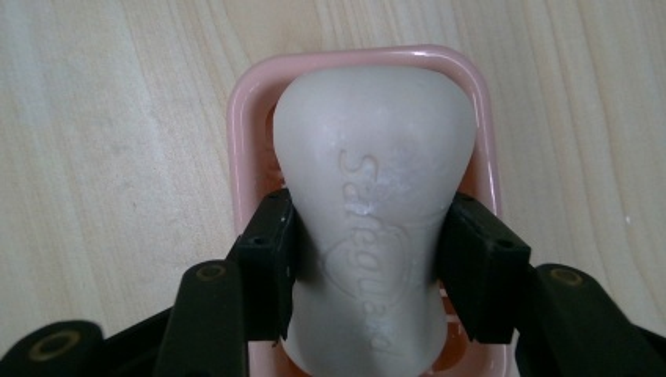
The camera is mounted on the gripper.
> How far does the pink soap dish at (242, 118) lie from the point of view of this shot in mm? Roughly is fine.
105mm
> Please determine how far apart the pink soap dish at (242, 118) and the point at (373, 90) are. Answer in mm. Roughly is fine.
48mm
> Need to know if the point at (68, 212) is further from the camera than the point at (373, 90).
Yep
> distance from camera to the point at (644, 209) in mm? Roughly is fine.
150mm
